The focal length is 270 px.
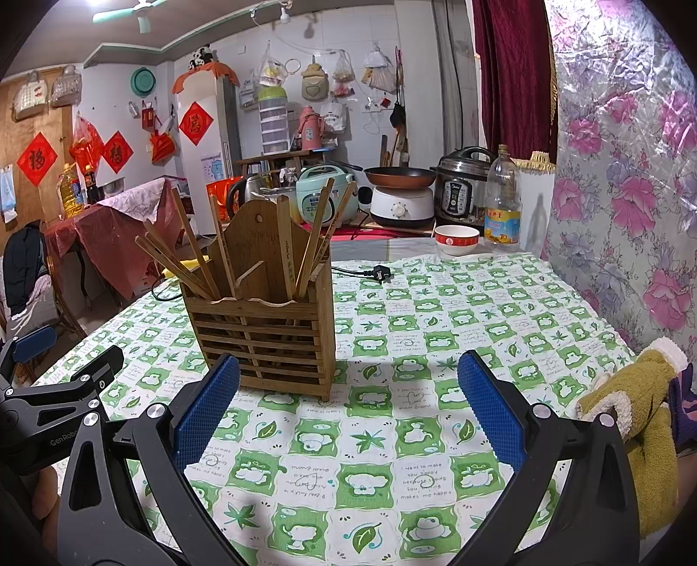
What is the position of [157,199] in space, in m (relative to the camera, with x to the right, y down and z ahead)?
(-1.327, -0.547, 1.453)

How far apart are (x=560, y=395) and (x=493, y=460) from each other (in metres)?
0.12

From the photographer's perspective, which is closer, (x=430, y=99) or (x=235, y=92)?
(x=430, y=99)

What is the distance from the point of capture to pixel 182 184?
240.9 centimetres

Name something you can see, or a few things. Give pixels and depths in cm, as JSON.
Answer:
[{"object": "green-checked tablecloth", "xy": [436, 322], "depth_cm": 37.0}]

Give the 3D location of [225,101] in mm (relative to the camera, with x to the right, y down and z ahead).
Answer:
(-1150, -1646, 1891)

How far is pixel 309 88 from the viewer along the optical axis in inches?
75.39

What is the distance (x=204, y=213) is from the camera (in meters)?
2.37

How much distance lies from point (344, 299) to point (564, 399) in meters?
0.37

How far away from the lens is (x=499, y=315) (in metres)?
0.37

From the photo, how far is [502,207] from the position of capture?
60.8cm

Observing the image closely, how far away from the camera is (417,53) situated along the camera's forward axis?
155.4 cm

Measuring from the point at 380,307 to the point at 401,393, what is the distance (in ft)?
0.60

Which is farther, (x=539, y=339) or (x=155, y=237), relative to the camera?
(x=539, y=339)

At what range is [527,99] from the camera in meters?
0.54

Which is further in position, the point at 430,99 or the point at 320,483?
the point at 430,99

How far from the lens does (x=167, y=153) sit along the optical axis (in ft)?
7.18

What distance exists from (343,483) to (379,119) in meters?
2.46
